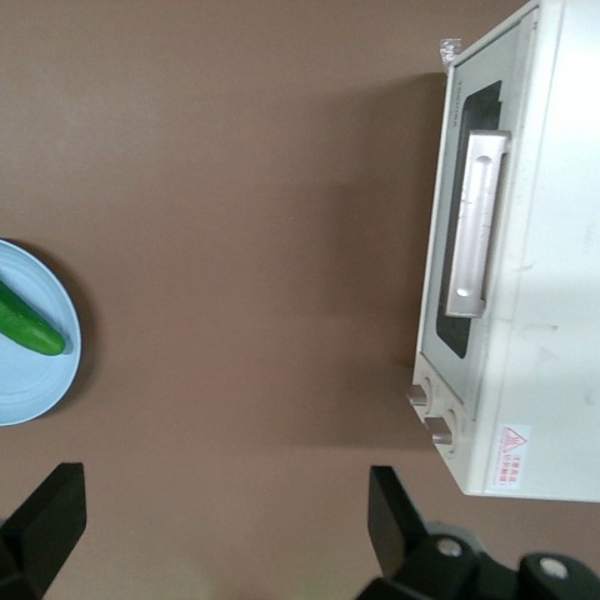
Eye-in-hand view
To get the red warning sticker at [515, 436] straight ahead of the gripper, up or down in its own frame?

down

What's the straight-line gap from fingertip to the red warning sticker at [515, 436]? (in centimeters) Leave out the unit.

28.9

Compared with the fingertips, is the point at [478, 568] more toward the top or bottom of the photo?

bottom

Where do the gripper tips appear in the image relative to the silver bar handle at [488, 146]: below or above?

below

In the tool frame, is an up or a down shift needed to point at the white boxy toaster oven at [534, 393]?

down

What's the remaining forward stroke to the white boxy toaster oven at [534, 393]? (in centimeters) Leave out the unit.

19.4

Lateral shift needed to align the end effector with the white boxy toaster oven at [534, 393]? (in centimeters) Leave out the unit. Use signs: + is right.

20.5

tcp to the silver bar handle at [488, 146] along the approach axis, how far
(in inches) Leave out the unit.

7.6

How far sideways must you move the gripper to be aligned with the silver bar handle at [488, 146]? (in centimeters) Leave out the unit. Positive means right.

16.0

